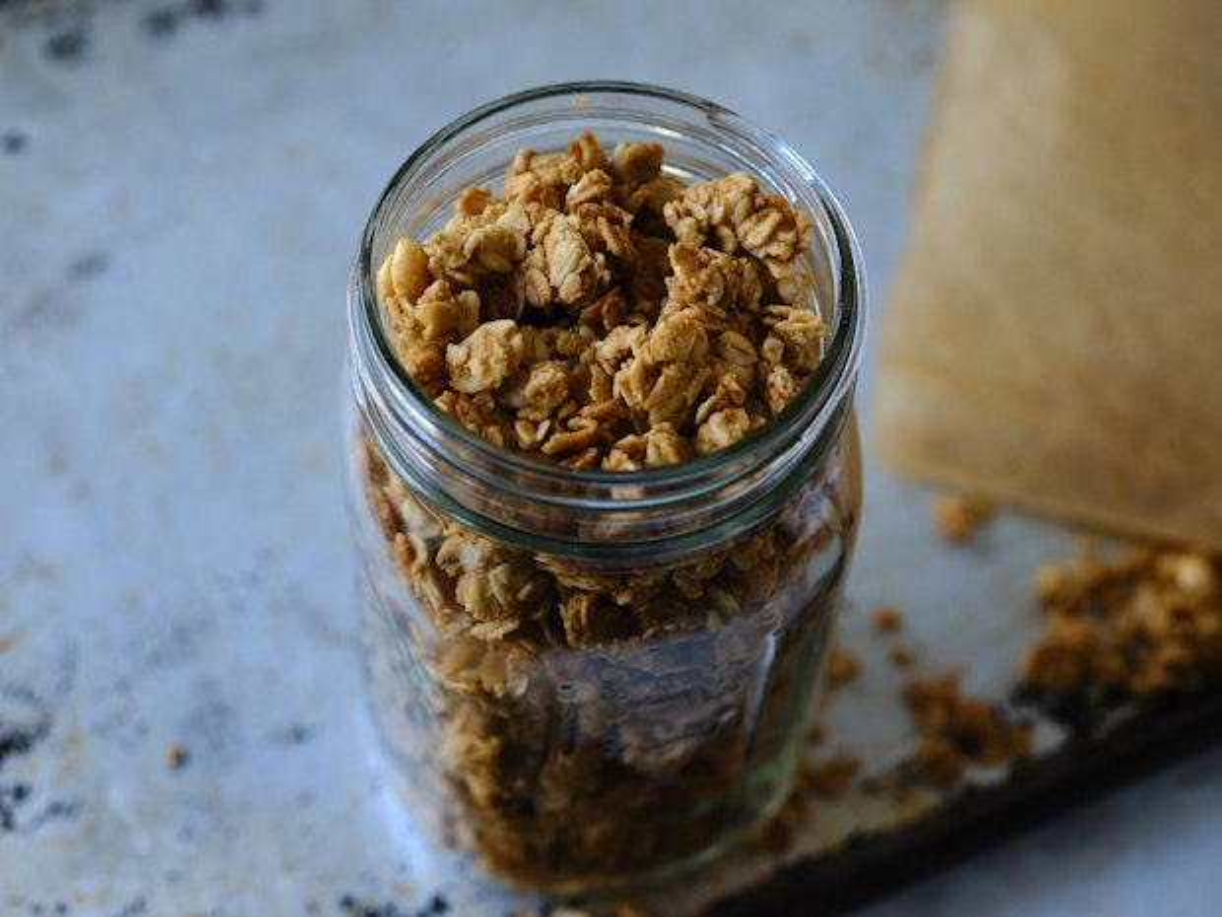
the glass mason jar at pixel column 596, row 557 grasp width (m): 0.084
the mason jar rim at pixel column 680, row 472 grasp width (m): 0.082
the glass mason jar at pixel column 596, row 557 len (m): 0.139
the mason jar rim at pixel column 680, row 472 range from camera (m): 0.357
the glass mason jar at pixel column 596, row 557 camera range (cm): 37.0
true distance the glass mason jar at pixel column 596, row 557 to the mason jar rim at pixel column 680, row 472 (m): 0.023
